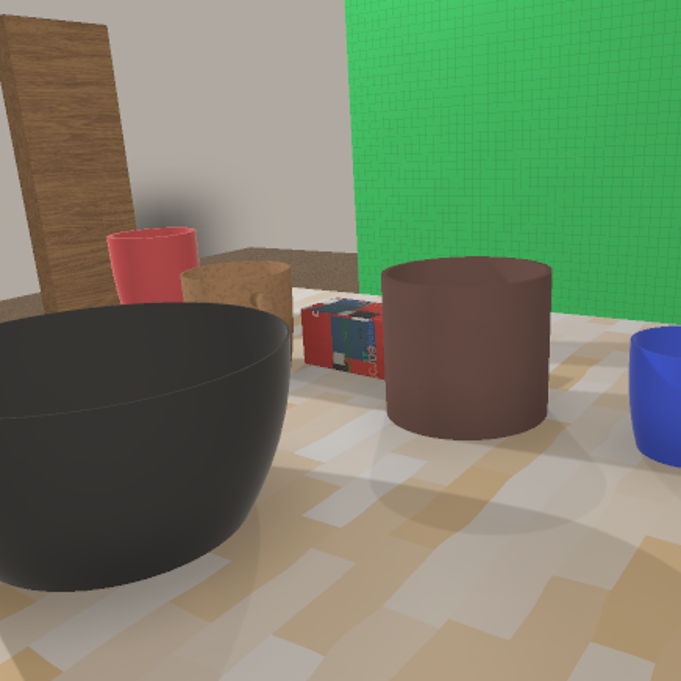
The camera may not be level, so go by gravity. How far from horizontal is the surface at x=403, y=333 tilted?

90 degrees.

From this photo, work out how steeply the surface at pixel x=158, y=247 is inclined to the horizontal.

90 degrees.

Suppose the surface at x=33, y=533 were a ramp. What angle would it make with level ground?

72 degrees.

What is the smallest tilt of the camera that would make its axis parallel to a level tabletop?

15 degrees.

